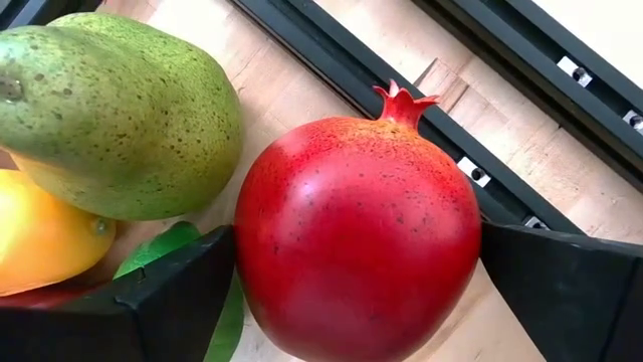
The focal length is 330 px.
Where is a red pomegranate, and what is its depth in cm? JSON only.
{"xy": [357, 231], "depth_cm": 8.2}
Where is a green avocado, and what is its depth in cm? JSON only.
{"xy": [121, 111], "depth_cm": 8.0}
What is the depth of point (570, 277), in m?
0.072
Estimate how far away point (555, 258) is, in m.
0.076
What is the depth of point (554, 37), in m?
0.127
